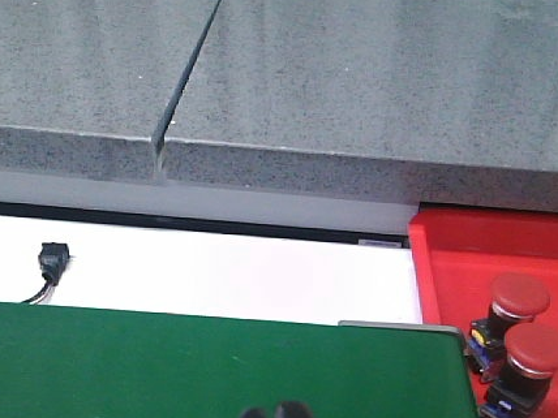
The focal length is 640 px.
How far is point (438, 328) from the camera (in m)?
0.402
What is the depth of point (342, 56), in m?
0.654
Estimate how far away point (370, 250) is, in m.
0.571
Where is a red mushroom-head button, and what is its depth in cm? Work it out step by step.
Location: (519, 293)
Edge pixels: (492, 294), (549, 294)
Apparent size = 549 - 492 = 57 px
True size ≈ 3.6 cm
Depth = focal length * true size / apparent size = 640 * 3.6 / 57 = 40.4 cm
